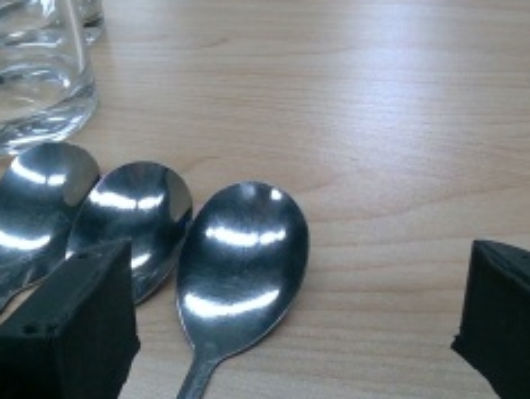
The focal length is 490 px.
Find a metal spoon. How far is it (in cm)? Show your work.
Location: (139, 205)
Endpoints: (91, 191), (178, 253)
Apparent size = √((178 − 91)² + (253 − 191)²) = 107 px
Physical size ≈ 3.2 cm
Distance from the camera = focal length × physical size / apparent size = 490 × 3.2 / 107 = 14.7 cm
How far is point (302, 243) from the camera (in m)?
0.138
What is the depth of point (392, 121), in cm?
20.2
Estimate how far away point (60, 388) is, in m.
0.064
